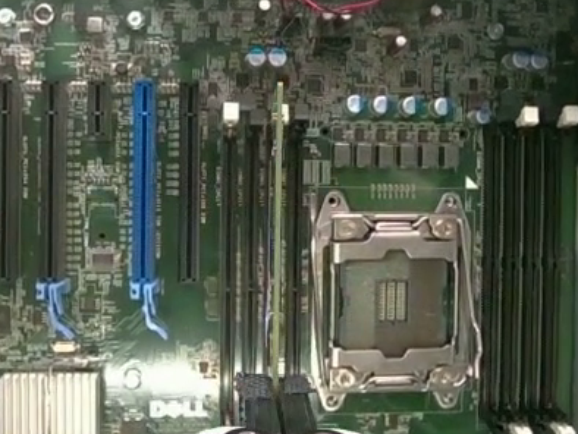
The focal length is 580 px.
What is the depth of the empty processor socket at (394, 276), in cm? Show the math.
Actual size ≈ 8.4 cm
Endpoints: (393, 213), (397, 392)
Apparent size = √((397 − 393)² + (392 − 213)²) = 179 px
Depth = focal length × actual size / apparent size = 580 × 8.4 / 179 = 27.2 cm
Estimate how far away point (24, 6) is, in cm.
26.5
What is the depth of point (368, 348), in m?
0.27
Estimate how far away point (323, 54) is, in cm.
27.3
